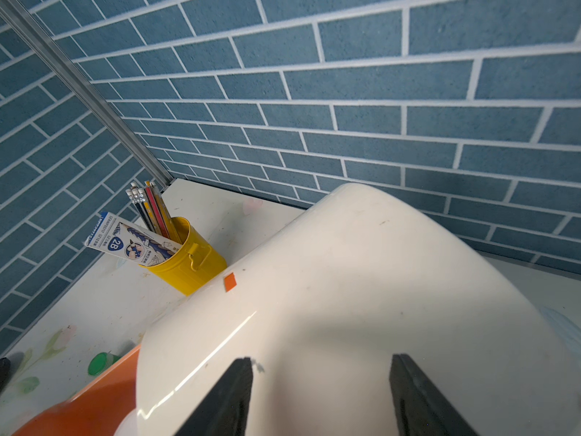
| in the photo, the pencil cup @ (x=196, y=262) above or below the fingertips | above |
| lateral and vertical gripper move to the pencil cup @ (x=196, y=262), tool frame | left 20 cm / down 14 cm |
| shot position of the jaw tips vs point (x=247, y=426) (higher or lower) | higher |
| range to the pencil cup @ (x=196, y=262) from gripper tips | 36 cm |
